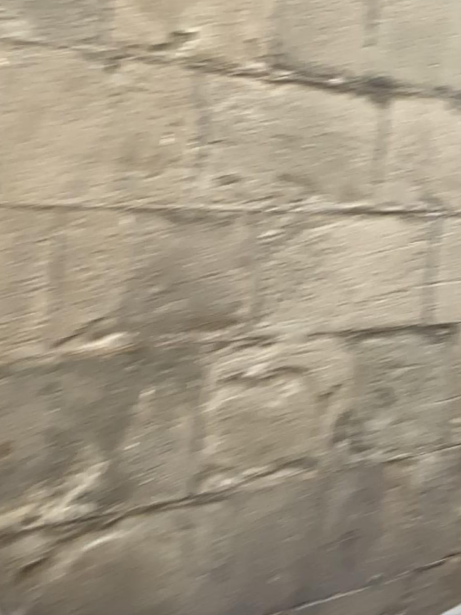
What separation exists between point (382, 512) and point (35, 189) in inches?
51.3

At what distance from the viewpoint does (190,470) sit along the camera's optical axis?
7.35 ft

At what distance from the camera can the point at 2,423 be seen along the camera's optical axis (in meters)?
1.96

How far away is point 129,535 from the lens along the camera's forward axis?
2.18 metres

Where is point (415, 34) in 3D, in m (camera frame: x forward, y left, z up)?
(2.38, -0.45, 0.67)

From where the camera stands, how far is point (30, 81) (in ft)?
6.06

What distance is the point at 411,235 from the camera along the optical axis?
2504 millimetres

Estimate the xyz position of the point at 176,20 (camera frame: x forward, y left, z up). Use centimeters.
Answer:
(199, 11, 58)

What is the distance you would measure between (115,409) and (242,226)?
47 centimetres

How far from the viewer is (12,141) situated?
6.07ft

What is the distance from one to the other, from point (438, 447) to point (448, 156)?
80cm

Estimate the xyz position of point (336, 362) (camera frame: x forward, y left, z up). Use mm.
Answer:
(2422, -255, -132)

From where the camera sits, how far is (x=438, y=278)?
260 centimetres

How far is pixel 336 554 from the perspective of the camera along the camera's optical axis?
255cm

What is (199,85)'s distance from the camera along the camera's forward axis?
205 cm

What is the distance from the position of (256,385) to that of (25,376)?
56 centimetres
